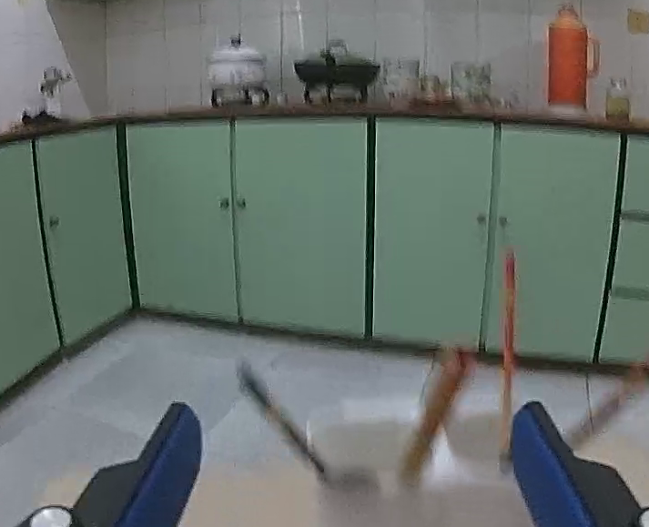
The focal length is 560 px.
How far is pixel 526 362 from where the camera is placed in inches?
65.31

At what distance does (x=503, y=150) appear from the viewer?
1.50 meters

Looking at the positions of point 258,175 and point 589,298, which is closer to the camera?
point 589,298

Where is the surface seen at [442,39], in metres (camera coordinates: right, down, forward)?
(0.440, -0.853, 1.974)

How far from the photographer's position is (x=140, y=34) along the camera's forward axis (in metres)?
2.41

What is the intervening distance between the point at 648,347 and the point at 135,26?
2533 millimetres

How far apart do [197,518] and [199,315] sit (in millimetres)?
1664

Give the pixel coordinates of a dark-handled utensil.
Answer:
(277, 420)

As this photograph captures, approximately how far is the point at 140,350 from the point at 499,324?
3.922 feet

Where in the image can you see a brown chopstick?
(436, 415)

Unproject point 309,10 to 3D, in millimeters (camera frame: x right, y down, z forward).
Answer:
(-73, -1029, 2116)

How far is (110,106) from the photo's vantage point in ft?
8.44

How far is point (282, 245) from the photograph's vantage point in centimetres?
183.1

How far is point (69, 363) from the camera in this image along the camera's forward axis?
175.1cm

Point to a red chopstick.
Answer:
(506, 351)

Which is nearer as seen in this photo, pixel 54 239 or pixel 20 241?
pixel 20 241

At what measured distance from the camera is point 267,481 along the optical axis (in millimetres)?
461

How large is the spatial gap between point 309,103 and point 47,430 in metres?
1.36

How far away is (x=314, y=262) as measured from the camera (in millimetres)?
1809
